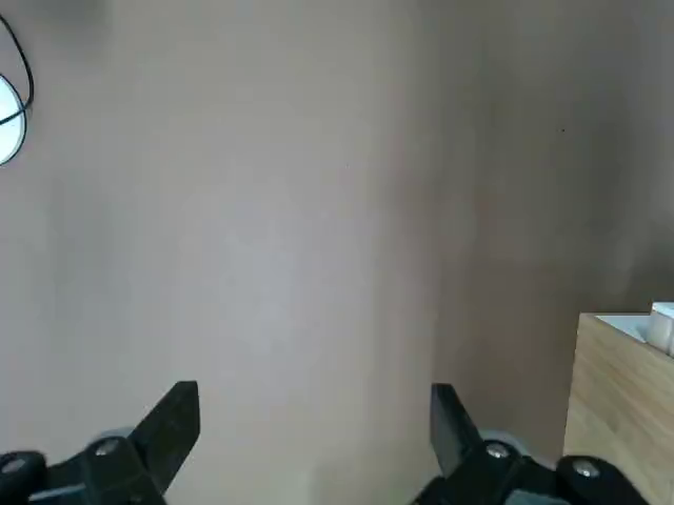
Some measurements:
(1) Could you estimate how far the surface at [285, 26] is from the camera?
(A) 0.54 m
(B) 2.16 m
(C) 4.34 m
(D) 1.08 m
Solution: A
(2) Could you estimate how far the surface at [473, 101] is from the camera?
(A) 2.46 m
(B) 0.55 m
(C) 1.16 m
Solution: B
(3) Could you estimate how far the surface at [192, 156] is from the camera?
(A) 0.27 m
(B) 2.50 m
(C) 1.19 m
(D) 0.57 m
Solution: D
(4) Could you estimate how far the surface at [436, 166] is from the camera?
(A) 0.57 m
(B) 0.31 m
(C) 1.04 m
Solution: A
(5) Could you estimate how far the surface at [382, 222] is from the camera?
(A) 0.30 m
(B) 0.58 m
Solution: B
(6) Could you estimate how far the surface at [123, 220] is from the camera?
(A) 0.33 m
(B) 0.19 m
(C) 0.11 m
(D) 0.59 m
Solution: D
